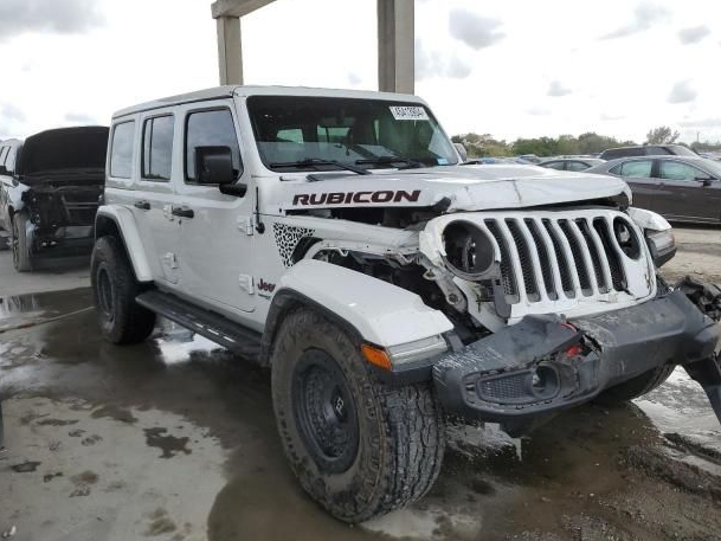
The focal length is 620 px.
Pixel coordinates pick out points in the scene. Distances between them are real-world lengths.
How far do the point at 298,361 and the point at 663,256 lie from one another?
1961 millimetres

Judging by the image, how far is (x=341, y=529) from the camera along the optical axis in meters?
2.63

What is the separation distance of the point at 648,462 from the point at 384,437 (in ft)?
5.29

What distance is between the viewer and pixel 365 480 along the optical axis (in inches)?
96.7

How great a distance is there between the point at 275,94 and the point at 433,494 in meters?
2.42

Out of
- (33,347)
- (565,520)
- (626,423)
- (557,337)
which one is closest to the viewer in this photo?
(557,337)

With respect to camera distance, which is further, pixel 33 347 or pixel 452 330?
pixel 33 347

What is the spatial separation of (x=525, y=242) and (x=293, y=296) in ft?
3.34

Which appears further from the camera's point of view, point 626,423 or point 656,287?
point 626,423

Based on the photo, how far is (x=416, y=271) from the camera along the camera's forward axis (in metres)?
2.77

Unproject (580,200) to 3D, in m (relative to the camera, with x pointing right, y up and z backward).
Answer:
(1.03, 0.33, -2.87)

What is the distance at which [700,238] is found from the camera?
10137mm

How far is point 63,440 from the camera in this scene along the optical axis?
3.49 meters

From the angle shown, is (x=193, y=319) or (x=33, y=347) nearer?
(x=193, y=319)

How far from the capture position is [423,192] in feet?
8.21

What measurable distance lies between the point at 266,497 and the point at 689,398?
2.77 metres

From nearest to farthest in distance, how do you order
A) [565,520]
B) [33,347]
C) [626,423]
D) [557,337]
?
[557,337] < [565,520] < [626,423] < [33,347]

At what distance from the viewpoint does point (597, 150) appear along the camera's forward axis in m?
47.4

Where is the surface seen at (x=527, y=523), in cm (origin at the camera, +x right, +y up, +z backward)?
(72, -109, -265)

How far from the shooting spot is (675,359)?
2.66 meters

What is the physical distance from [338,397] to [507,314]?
2.72 ft

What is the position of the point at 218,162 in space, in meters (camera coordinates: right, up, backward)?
(-0.73, 0.55, -3.15)

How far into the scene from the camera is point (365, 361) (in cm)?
233
